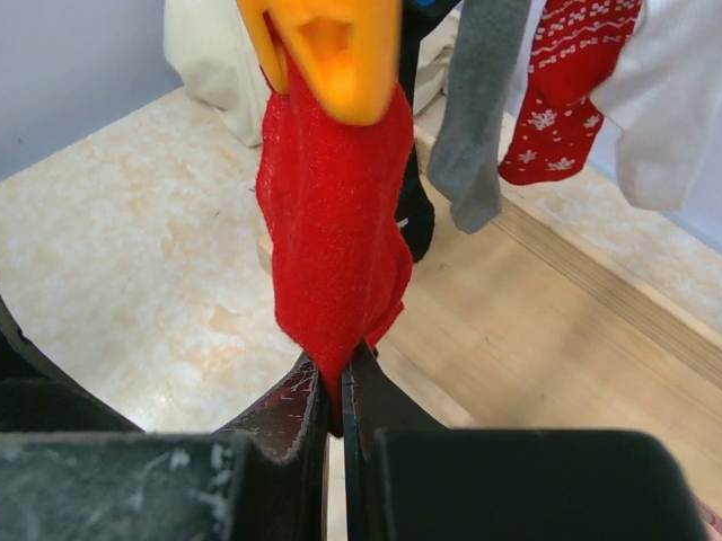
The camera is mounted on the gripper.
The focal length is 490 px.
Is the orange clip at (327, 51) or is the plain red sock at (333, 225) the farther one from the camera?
plain red sock

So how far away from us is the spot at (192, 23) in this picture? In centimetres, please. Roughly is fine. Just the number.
56

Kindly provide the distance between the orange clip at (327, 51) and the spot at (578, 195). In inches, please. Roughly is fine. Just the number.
23

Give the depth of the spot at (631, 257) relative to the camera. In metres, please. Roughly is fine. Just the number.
0.55

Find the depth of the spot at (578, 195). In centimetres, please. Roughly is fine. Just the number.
59

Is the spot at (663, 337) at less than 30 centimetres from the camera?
nope

